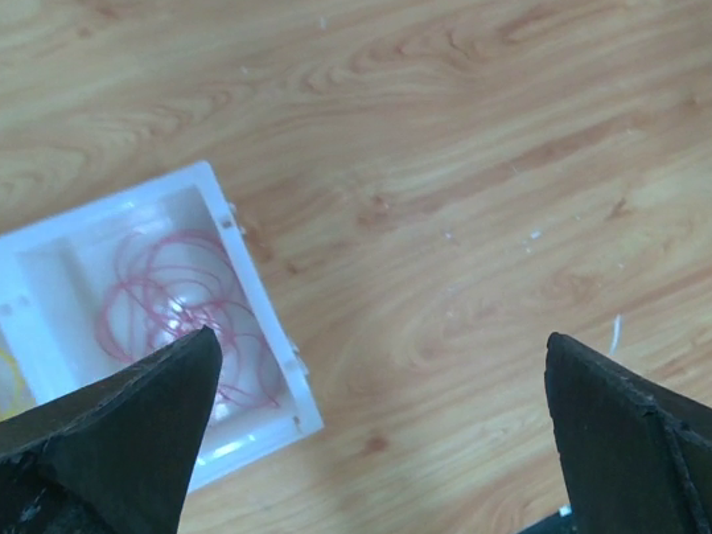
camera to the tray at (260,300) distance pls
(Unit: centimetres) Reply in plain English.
The distance from the camera to the tray at (260,300) is 32.4 centimetres.

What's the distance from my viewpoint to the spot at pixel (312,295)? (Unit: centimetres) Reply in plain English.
The camera depth at the spot at pixel (312,295) is 40.7 centimetres.

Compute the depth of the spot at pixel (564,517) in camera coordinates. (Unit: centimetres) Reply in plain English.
The distance from the camera to the spot at pixel (564,517) is 44.5 centimetres.

